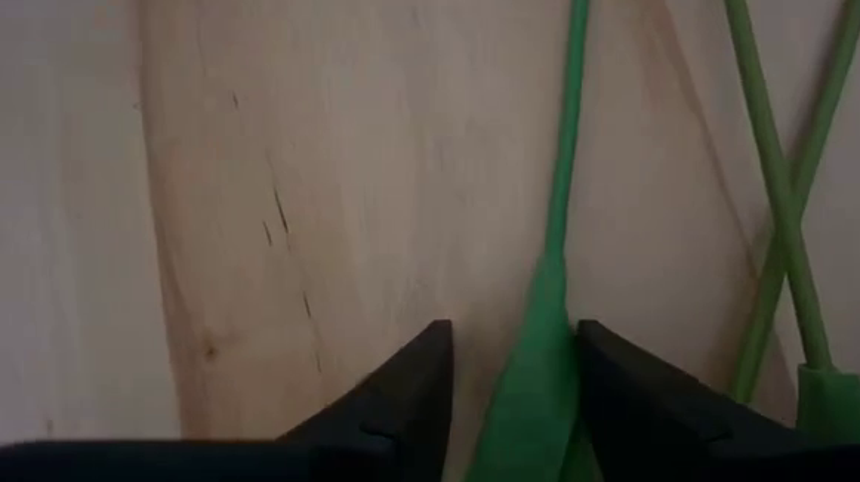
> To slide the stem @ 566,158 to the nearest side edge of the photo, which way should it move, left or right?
right
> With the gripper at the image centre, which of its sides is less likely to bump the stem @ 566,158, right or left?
left
